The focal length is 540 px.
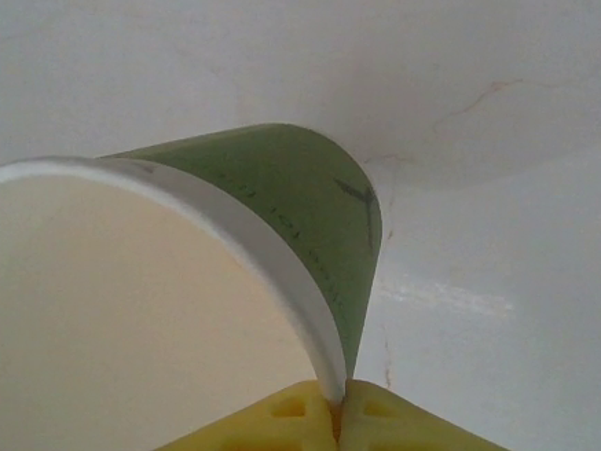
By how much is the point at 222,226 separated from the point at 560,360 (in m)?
0.210

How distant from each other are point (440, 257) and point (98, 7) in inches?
7.44

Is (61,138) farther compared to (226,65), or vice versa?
(61,138)

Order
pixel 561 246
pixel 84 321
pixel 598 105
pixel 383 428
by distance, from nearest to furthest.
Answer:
pixel 383 428 → pixel 84 321 → pixel 598 105 → pixel 561 246

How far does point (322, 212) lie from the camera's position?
4.70 inches

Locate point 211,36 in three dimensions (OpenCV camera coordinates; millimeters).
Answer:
(-38, -81, 233)

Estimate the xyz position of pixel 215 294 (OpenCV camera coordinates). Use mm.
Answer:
(-23, 19, 152)

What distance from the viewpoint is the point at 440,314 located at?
0.243 metres

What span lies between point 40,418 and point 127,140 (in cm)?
16.2

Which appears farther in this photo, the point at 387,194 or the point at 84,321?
the point at 387,194

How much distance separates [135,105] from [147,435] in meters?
0.165

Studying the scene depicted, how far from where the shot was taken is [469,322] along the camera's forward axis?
0.241 metres

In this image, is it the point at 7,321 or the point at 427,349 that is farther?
the point at 427,349

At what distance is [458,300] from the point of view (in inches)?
9.41

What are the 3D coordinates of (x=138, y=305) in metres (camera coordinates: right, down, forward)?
(-0.042, 0.021, 0.143)

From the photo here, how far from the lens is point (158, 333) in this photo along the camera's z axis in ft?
0.478

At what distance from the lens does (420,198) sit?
0.752 feet

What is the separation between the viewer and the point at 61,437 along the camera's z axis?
127 millimetres

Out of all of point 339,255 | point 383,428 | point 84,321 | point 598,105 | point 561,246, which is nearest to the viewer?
point 383,428

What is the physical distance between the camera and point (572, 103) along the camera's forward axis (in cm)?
20.0

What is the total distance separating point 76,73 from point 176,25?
59 mm

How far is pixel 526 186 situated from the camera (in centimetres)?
21.4

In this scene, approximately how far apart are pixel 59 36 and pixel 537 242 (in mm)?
234
